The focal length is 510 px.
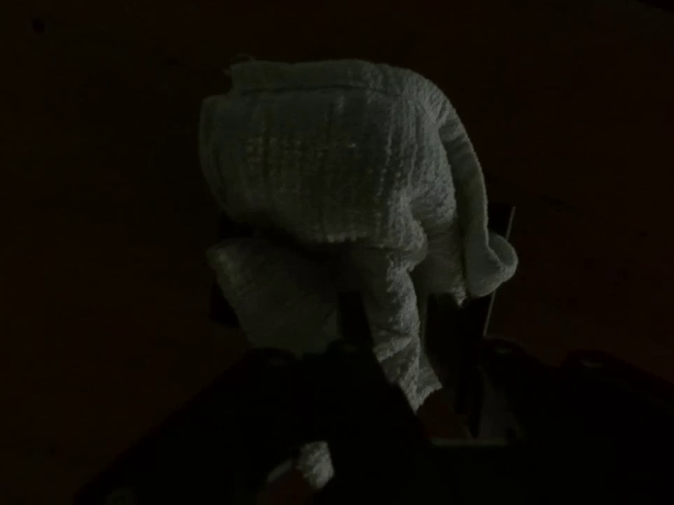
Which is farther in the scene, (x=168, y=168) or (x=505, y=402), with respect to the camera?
(x=168, y=168)

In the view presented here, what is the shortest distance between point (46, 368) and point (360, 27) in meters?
0.34

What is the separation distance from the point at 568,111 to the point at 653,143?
0.07 m

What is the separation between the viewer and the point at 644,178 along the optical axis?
386 millimetres

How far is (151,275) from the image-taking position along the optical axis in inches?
14.48

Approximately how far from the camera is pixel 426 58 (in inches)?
14.13

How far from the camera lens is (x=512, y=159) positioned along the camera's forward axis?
375 millimetres

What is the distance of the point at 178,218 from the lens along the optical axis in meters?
0.36

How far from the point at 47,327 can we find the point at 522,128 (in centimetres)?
37.3

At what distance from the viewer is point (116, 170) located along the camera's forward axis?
35.4 cm

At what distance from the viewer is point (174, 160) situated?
1.168ft

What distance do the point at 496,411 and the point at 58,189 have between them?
1.114 feet

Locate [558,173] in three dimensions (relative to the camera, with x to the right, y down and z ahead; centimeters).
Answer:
(15.8, -5.7, 38.0)

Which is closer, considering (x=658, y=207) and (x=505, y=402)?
(x=505, y=402)

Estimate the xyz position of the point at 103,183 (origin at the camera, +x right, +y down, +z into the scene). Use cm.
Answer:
(-16.5, -4.9, 35.4)

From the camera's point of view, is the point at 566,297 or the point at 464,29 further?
the point at 566,297

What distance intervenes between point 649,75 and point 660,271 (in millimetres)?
142

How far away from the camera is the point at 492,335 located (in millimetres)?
396

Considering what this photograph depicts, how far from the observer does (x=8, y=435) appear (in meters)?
0.38

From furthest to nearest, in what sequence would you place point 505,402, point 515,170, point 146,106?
1. point 515,170
2. point 146,106
3. point 505,402

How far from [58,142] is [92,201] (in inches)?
1.80

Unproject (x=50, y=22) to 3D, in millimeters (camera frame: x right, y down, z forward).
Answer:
(-192, -154, 335)

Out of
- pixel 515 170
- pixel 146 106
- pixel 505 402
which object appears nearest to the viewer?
pixel 505 402
